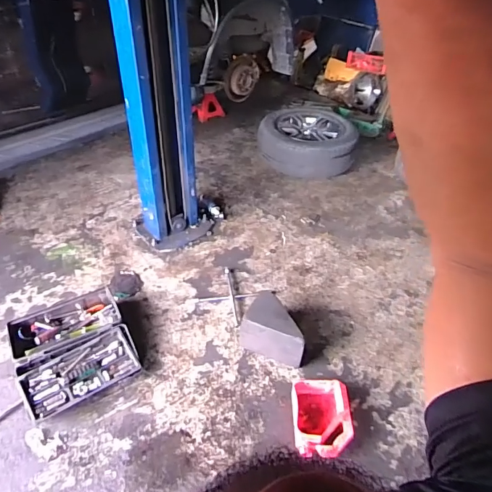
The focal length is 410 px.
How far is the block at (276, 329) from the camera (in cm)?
173.1
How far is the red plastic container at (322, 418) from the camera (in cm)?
153.7
